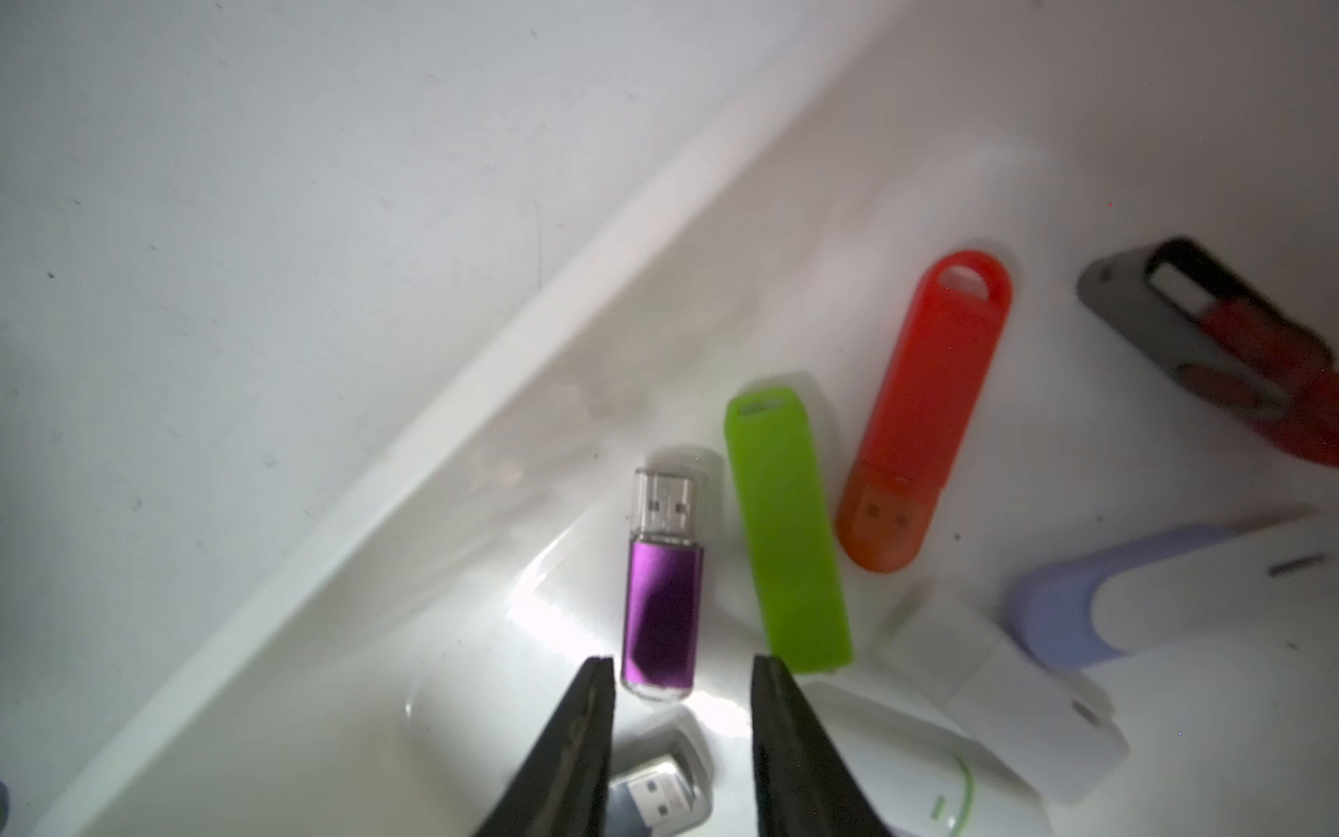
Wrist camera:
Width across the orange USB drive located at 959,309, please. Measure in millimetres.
18 mm
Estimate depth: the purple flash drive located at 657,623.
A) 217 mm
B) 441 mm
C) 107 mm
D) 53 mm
C
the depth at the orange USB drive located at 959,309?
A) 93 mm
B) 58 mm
A
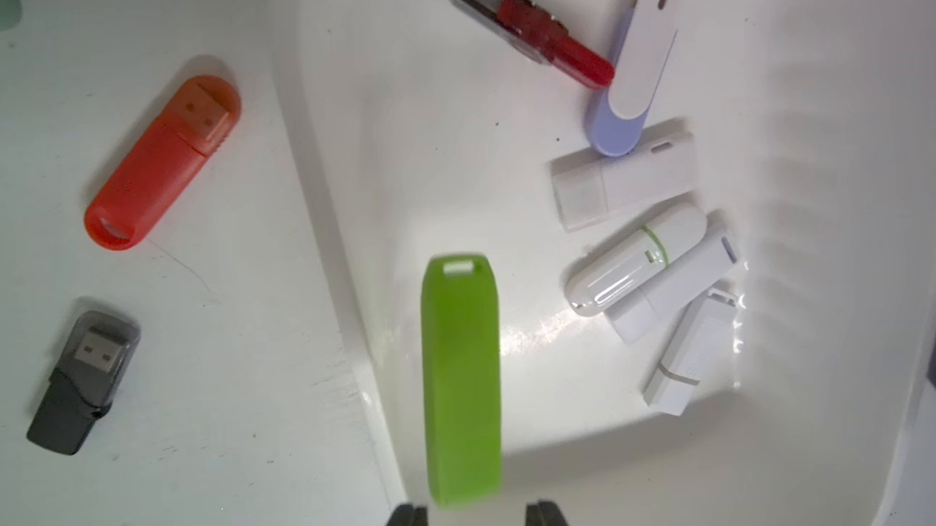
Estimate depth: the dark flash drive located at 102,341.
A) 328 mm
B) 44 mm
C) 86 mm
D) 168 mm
D
